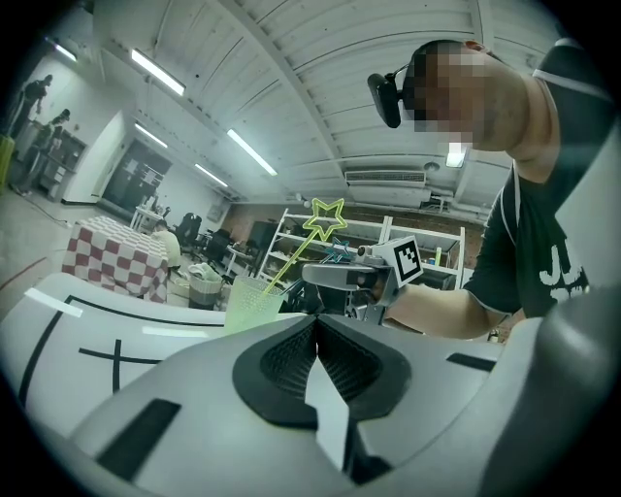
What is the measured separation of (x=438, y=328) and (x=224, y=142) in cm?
410.4

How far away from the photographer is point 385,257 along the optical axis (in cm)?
20.3

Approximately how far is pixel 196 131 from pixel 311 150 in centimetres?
292.8

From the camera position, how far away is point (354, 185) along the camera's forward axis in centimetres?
243.9

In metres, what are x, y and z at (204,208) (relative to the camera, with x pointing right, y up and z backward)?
(-4.107, 1.449, -4.687)

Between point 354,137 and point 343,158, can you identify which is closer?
point 354,137

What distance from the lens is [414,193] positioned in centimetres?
194.9

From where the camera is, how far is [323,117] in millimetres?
1643

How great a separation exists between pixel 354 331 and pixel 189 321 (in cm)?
25.9

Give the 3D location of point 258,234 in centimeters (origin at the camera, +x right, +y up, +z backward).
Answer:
(-144.0, 32.2, -370.7)

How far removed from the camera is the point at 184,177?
3.871 meters

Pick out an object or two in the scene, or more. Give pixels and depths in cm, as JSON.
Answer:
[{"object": "pale green cup", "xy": [253, 305], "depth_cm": 17.0}, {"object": "yellow star stick", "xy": [325, 218], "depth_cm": 248.5}]

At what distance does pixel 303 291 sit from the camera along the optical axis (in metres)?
1.800

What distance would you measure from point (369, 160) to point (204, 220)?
5.681 metres

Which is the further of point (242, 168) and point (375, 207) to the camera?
point (242, 168)

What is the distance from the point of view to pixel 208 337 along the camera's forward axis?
172 millimetres

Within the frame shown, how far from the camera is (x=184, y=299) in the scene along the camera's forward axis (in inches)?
57.07

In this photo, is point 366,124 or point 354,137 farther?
point 354,137
